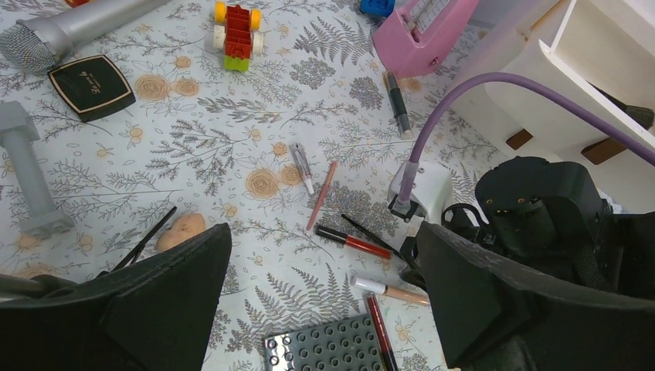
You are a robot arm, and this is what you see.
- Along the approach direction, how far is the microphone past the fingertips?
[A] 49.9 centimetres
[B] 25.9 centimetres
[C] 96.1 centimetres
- [B]
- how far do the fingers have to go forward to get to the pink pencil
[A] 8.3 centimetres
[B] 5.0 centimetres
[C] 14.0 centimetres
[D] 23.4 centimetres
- [D]
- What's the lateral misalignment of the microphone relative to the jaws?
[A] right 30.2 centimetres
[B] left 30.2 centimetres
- [B]
